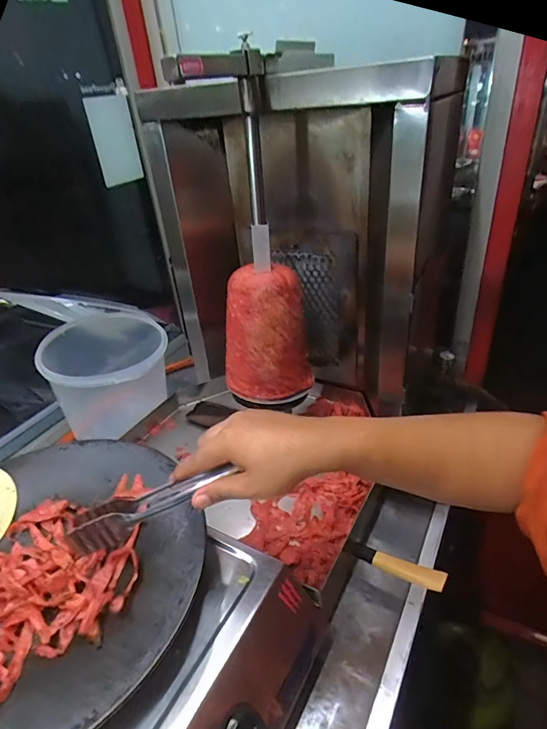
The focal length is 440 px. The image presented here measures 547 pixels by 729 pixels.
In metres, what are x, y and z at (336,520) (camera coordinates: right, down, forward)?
(0.085, 0.209, 0.588)

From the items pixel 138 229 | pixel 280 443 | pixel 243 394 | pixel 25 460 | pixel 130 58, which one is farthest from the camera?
pixel 138 229

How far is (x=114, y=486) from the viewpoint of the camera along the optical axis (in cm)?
52.9

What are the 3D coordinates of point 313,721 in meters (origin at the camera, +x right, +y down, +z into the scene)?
(0.040, 0.362, 0.446)

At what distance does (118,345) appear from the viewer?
87.7cm

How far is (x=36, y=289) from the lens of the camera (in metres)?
2.184

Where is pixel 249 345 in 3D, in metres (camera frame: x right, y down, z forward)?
(-0.033, -0.027, 0.614)

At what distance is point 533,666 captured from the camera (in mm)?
1063

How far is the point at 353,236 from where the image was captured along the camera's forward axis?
64.1 cm

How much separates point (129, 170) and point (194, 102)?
40.4 centimetres

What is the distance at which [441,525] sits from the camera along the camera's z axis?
61.3 cm

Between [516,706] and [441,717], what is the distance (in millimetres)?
177

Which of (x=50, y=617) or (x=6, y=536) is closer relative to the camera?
(x=50, y=617)

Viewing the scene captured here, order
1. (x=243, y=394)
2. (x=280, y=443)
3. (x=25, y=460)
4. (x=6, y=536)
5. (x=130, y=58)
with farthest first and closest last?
1. (x=130, y=58)
2. (x=243, y=394)
3. (x=25, y=460)
4. (x=6, y=536)
5. (x=280, y=443)

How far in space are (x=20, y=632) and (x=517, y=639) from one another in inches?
45.67

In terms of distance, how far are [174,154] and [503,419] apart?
0.617m

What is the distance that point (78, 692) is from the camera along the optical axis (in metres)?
0.346

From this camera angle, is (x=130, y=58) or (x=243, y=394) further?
(x=130, y=58)

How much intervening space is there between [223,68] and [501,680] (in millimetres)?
1390

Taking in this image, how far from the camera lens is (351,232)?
638 millimetres

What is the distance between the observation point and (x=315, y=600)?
0.486 meters

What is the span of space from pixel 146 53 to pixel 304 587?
3.018 feet

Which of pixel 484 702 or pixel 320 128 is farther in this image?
pixel 484 702
